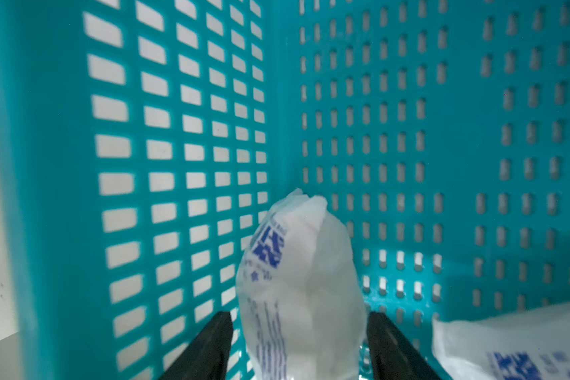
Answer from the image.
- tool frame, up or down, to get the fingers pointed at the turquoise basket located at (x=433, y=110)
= up
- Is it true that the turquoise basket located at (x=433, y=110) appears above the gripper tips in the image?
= yes
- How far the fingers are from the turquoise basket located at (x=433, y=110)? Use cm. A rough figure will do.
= 12
